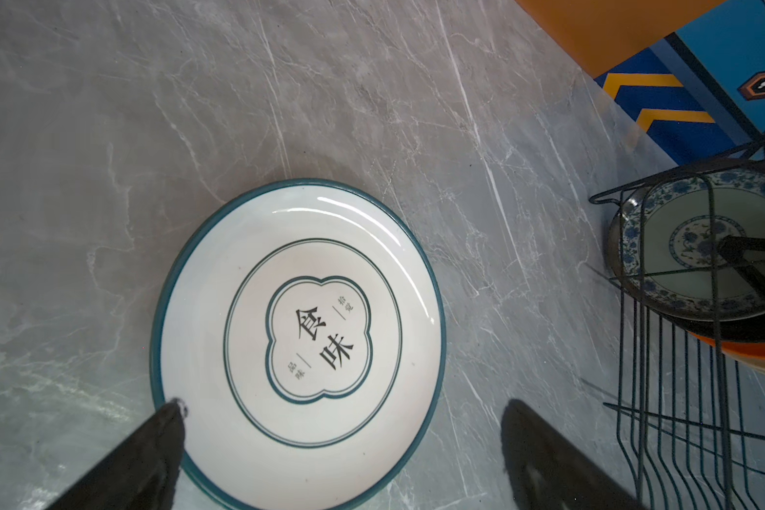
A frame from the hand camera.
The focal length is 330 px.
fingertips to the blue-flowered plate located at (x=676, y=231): 437 mm.
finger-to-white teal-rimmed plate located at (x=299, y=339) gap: 111 mm.
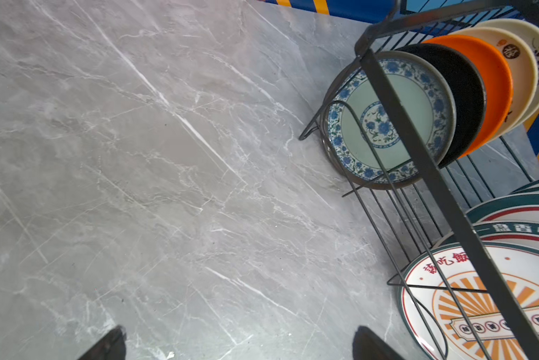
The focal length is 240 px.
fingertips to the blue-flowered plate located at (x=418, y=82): 286 mm.
